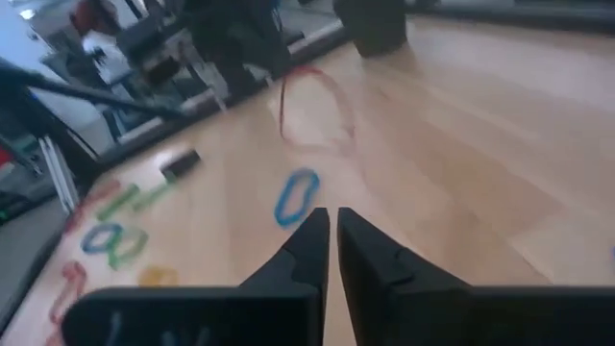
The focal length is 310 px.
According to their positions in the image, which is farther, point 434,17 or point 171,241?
point 434,17

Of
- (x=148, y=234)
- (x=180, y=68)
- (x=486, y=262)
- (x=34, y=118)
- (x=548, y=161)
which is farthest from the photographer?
(x=34, y=118)

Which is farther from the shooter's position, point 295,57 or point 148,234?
point 295,57

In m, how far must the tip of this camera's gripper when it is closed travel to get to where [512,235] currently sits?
0.154

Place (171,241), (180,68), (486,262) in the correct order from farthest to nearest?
(171,241) → (180,68) → (486,262)

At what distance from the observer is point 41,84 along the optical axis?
557 mm

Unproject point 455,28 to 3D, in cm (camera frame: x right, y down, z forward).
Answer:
(23.7, -22.9, 49.7)

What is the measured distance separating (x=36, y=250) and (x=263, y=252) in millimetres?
422

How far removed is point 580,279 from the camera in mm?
166

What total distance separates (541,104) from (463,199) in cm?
13.5

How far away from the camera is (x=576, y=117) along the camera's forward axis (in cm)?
25.5

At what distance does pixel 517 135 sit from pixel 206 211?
12.90 inches

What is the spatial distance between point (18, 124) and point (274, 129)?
480mm

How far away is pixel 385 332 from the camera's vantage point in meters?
0.067

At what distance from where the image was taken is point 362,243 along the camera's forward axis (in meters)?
0.081

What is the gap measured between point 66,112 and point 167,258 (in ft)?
1.499

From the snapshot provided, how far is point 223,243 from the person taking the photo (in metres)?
0.311

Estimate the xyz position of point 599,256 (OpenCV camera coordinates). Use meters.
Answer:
(0.162, 0.047, 0.171)

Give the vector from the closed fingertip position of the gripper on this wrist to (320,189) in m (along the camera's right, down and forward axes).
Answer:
(0.003, 0.000, 0.207)

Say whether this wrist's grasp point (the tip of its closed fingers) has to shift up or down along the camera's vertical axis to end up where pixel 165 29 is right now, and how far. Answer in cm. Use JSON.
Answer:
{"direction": "up", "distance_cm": 12.3}

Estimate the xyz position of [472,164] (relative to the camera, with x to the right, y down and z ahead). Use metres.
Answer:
(0.138, -0.005, 0.260)

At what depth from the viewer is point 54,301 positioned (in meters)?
0.351

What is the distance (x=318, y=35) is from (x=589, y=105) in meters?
0.510

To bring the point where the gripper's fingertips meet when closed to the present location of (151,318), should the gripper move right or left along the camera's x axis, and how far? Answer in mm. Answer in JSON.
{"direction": "left", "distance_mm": 28}

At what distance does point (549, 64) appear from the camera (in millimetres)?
325

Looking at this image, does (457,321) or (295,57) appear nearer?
(457,321)

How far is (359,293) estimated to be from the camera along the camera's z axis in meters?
0.085
